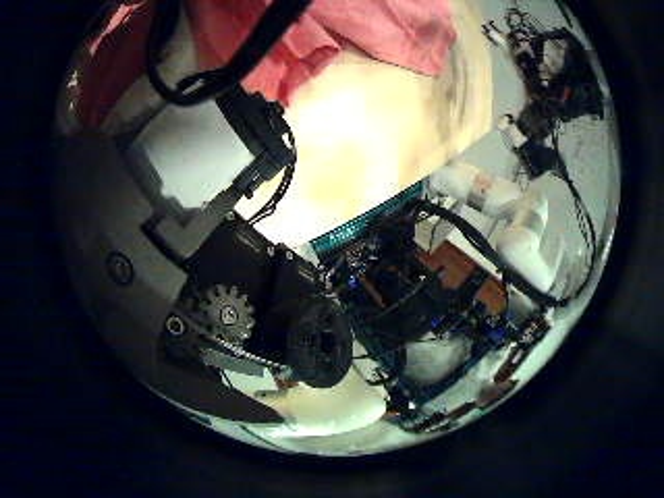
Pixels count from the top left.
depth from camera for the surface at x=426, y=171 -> 29.8 cm
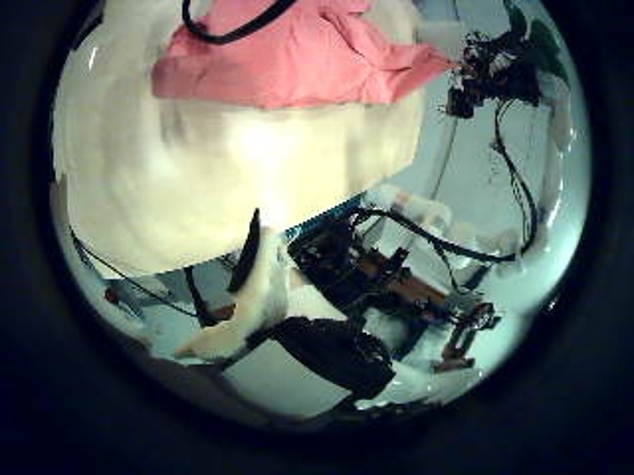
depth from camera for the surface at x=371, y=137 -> 39.1 cm
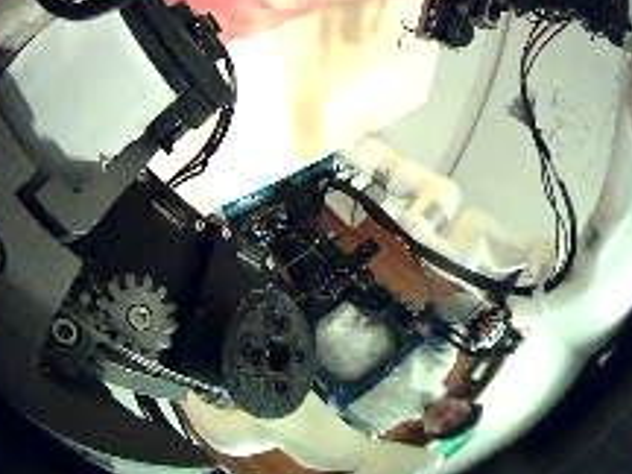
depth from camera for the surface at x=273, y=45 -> 20.1 cm
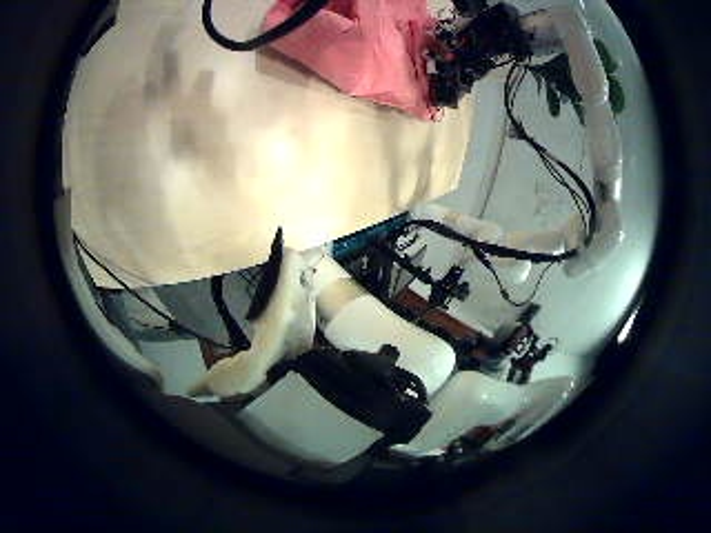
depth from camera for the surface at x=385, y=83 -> 23.3 cm
